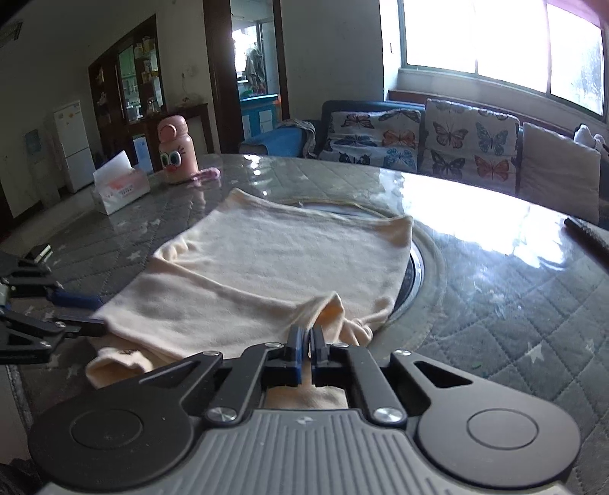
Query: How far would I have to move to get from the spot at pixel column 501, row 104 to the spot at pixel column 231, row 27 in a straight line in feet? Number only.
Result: 8.7
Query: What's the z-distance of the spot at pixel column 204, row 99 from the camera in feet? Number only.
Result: 8.0
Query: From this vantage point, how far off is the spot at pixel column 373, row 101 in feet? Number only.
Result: 5.8
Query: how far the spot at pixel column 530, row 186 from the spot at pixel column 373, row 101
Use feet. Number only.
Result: 4.0
